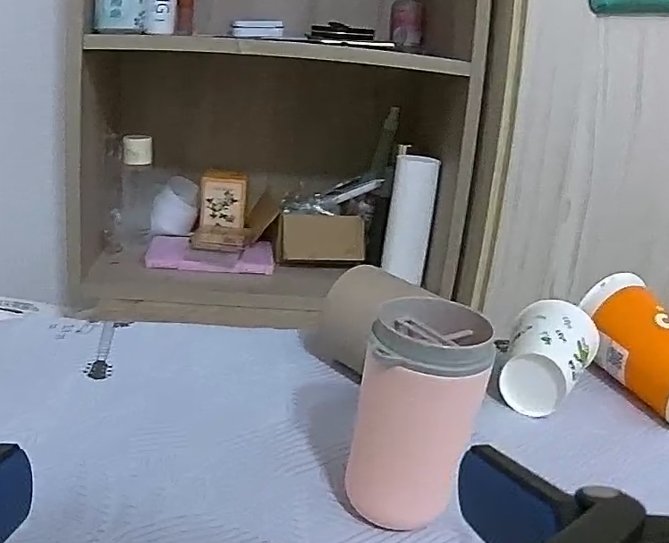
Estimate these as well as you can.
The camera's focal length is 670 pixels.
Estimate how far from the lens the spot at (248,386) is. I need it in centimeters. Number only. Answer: 45.9
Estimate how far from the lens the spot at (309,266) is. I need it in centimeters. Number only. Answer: 94.3
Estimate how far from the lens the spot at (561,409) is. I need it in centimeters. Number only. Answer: 48.5
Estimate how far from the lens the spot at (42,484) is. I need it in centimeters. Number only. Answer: 32.6
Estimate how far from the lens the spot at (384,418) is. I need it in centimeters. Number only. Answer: 31.4
